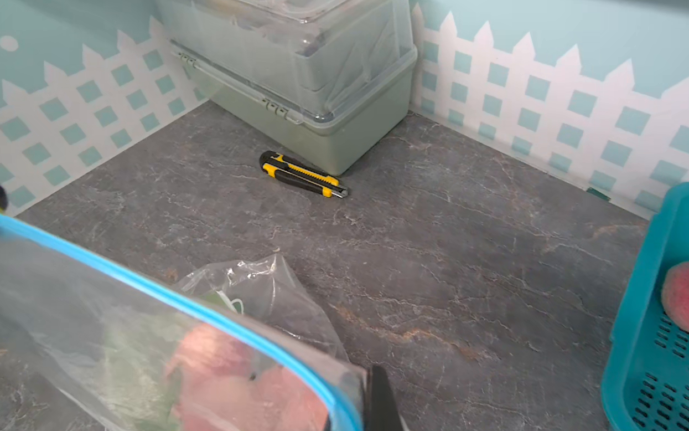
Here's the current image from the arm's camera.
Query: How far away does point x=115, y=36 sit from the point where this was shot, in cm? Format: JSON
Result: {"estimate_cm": 65.4}
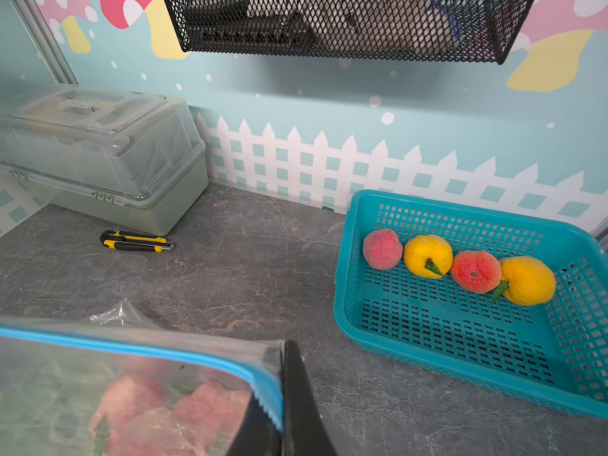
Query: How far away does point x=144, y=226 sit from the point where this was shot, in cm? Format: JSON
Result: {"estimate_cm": 50.1}
